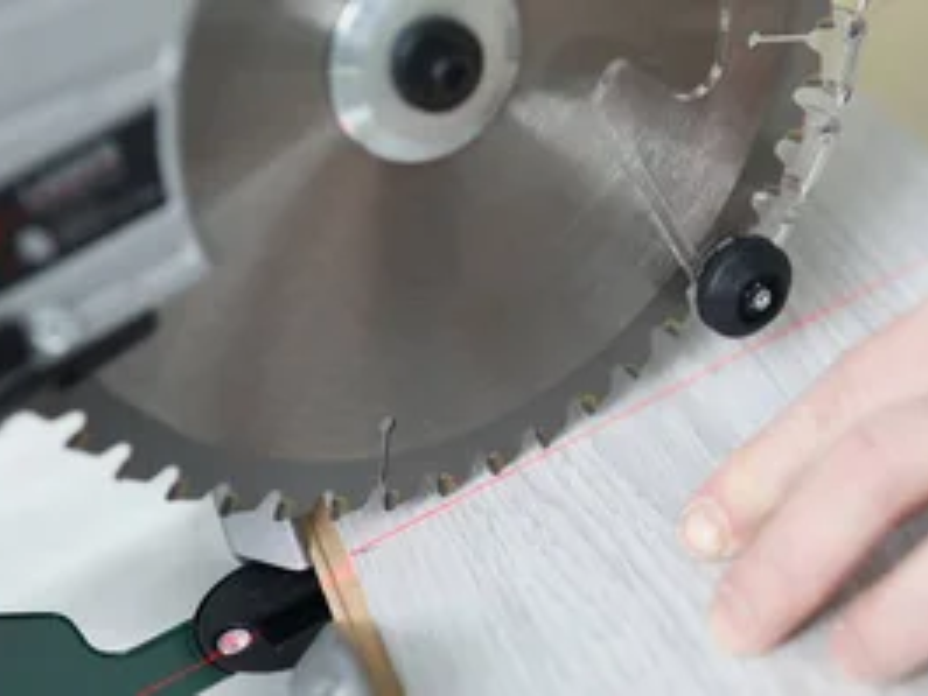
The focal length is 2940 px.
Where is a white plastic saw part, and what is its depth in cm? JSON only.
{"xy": [50, 536], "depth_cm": 89.3}
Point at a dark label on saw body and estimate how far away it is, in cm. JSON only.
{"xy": [54, 208], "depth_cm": 68.6}
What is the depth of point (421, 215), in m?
0.776
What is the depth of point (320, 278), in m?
0.766
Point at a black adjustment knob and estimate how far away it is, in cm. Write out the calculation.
Location: (260, 617)
Edge pixels: (194, 638), (327, 599)
Size in pixels = √((327 - 194)² + (638 - 599)²) = 139 px
True size ≈ 4.1 cm
Depth = focal length × true size / size in pixels = 2940 × 4.1 / 139 = 86.7 cm
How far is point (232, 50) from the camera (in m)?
0.712
